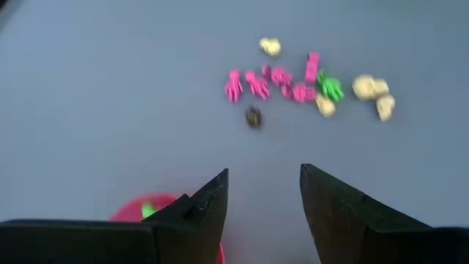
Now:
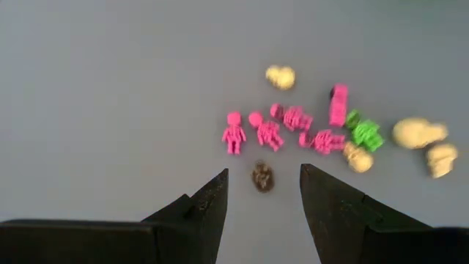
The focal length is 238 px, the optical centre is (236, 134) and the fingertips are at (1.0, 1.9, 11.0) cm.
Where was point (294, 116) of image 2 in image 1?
[279, 75]
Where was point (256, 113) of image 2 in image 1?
[251, 71]
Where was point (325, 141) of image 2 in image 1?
[301, 93]
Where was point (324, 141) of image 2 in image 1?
[300, 92]
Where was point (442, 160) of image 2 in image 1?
[385, 106]
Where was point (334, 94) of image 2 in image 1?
[309, 58]
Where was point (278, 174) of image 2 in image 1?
[265, 116]
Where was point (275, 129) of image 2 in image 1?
[264, 83]
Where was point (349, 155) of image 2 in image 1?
[318, 103]
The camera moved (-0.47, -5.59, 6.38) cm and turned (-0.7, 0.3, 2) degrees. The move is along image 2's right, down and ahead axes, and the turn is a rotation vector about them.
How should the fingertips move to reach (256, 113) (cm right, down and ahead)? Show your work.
Same point in image 1: (251, 71)
Lens distortion: small
Corrected for the turn = (251, 71) rotated by (0.7, -0.3, -2) degrees = (248, 67)
Shift in y = 67 - 113 = -46 px
Pixels from centre = 67 - 134 = -67 px
Depth = (focal length * move down - pixels from centre * move ahead) / shift = (238 * (-5.59) - (-67) * 6.38) / (-46) = (-1330.42 - (-427.46)) / (-46) = -902.96 / (-46) = 19.6 cm
Right of the camera = (x - centre x) * depth / focal length = (256 - 236) * 19.6 / 238 = 1.6 cm
Down from the camera = (y - centre y) * depth / focal length = (113 - 134) * 19.6 / 238 = -1.7 cm
From the fingertips = (right, down, depth) - fingertips = (1.6, -1.7, 19.6) - (1.0, 1.9, 11.0) = (0.6, -3.6, 8.6) cm
Is that point where the fingertips would close? no
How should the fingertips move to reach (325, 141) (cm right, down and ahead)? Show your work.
Same point in image 1: (301, 93)
Lens distortion: small
Corrected for the turn = (301, 93) rotated by (0.7, -0.3, -2) degrees = (298, 88)
Shift in y = 88 - 141 = -53 px
Pixels from centre = 88 - 134 = -46 px
Depth = (focal length * move down - pixels from centre * move ahead) / shift = (238 * (-5.59) - (-46) * 6.38) / (-53) = (-1330.42 - (-293.48)) / (-53) = -1036.94 / (-53) = 19.6 cm
Right of the camera = (x - centre x) * depth / focal length = (325 - 236) * 19.6 / 238 = 7.3 cm
Down from the camera = (y - centre y) * depth / focal length = (141 - 134) * 19.6 / 238 = 0.6 cm
From the fingertips = (right, down, depth) - fingertips = (7.3, 0.6, 19.6) - (1.0, 1.9, 11.0) = (6.3, -1.3, 8.6) cm
Is that point where the fingertips would close? no
